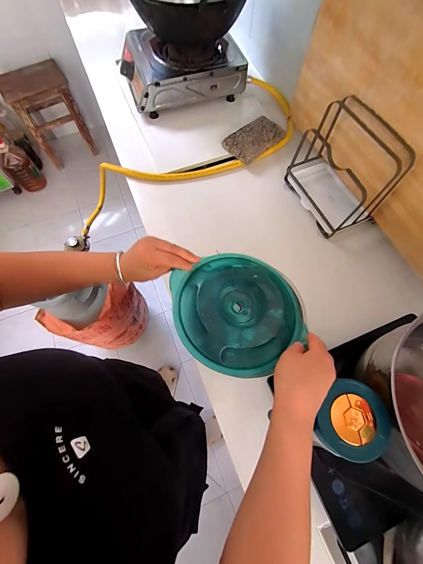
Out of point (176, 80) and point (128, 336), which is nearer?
point (176, 80)

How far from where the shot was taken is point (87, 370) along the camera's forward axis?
328 millimetres

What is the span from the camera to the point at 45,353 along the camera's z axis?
30.3cm

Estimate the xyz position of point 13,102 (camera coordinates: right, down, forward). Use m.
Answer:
(-1.079, -0.978, 1.355)

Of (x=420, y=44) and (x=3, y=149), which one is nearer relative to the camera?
(x=420, y=44)

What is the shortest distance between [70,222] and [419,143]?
180.4cm

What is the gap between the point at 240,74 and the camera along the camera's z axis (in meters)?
0.80

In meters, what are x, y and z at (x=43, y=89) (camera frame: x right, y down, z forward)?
(-0.939, -1.077, 1.386)

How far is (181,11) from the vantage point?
1.992 ft

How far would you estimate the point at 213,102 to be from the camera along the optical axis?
84.3 cm

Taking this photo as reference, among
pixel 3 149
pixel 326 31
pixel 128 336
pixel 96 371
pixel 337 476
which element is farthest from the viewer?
pixel 3 149

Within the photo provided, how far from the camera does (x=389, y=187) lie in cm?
56.1

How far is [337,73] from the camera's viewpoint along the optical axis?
59.8cm

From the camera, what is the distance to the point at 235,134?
0.77 metres

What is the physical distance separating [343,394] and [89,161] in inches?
84.01

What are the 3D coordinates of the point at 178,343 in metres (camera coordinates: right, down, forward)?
(-0.182, 0.341, 1.383)

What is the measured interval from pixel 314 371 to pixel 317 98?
0.71 meters

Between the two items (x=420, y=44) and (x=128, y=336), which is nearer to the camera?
(x=420, y=44)

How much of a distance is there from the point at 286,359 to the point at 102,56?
5.310 feet

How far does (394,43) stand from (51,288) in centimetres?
76.7

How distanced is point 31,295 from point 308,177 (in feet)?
2.45

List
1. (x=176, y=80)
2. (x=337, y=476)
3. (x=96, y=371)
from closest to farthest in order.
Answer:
(x=96, y=371)
(x=337, y=476)
(x=176, y=80)

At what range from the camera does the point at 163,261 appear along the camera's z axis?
0.41 meters
